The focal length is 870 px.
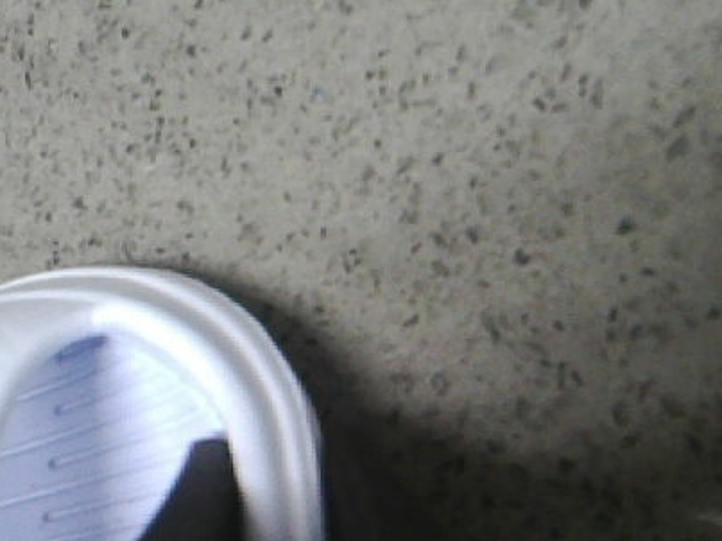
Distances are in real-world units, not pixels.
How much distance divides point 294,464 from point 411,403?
3.0cm

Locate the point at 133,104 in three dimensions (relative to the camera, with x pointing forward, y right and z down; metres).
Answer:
(0.168, -0.044, -0.032)

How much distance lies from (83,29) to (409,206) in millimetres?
88

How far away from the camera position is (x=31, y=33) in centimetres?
18.7

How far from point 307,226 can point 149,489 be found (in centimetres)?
4.9

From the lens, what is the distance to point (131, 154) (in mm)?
166

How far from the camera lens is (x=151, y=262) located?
0.518ft

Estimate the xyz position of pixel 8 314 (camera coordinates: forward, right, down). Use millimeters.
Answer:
(133, -55, 7)

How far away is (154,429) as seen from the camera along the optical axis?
134 millimetres

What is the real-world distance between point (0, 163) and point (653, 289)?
13.4 centimetres

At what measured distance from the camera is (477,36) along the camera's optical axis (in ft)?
0.45

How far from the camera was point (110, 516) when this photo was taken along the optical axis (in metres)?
0.14

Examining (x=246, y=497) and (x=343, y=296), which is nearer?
(x=246, y=497)

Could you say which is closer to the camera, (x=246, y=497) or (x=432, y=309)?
(x=246, y=497)

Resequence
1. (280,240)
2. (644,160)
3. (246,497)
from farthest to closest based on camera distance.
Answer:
(280,240), (644,160), (246,497)

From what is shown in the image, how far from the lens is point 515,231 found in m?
0.13

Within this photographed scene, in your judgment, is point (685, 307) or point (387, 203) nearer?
point (685, 307)

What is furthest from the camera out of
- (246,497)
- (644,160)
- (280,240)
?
(280,240)

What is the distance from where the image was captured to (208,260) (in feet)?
0.50

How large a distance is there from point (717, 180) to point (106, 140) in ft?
0.36

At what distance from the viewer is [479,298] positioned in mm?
129

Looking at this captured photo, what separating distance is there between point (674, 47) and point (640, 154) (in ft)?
0.05

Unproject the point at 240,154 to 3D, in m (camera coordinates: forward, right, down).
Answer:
(0.154, -0.021, -0.020)
